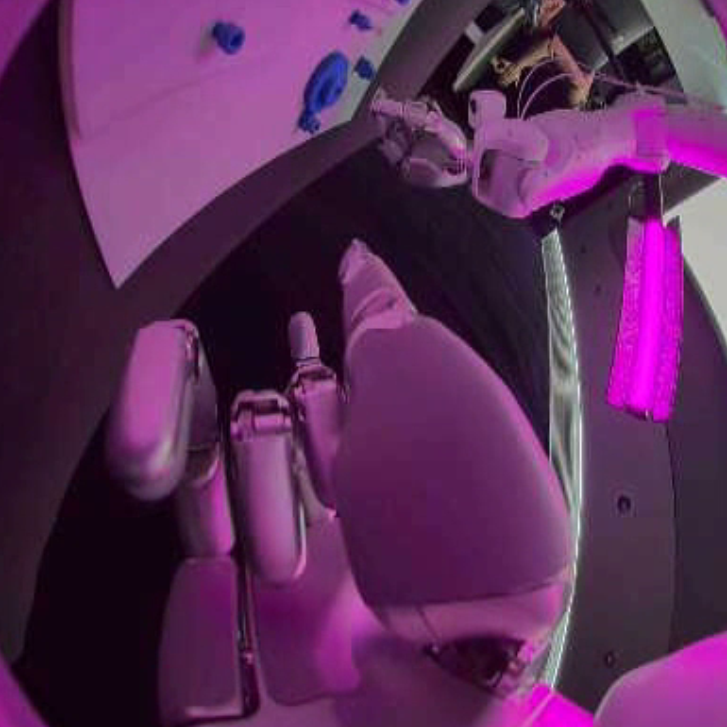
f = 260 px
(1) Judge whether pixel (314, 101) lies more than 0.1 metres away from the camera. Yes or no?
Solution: Yes.
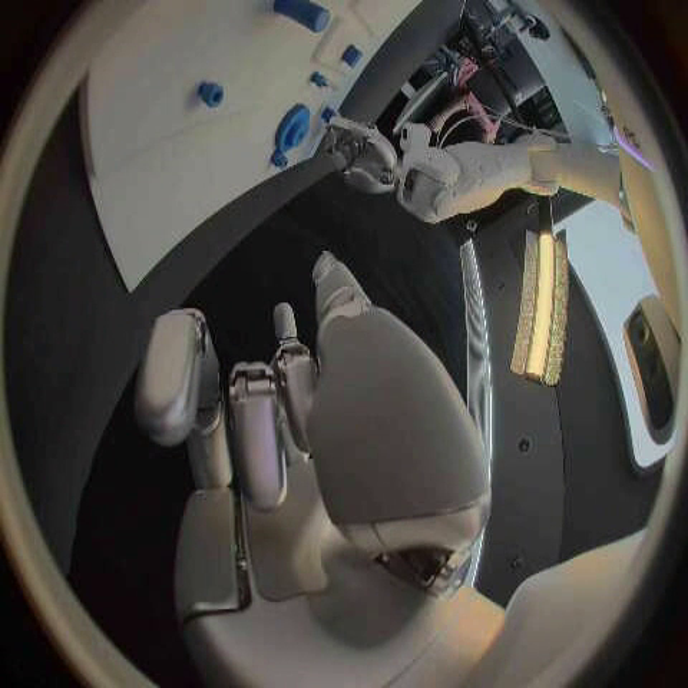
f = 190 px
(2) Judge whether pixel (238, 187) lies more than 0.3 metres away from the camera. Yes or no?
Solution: No.
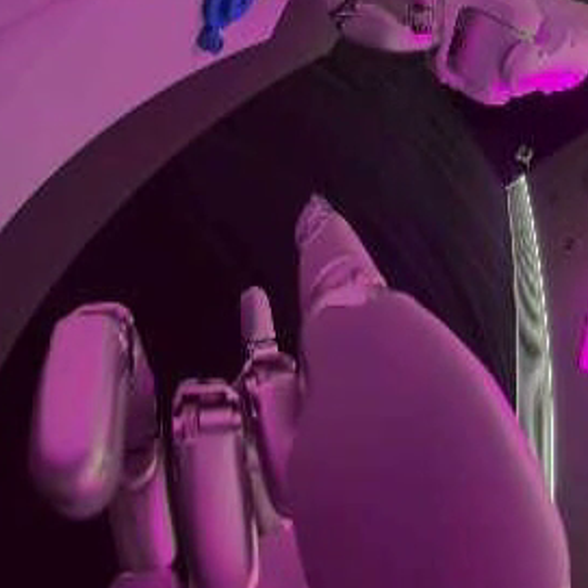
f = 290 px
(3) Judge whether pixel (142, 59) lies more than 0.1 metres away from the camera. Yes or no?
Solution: Yes.
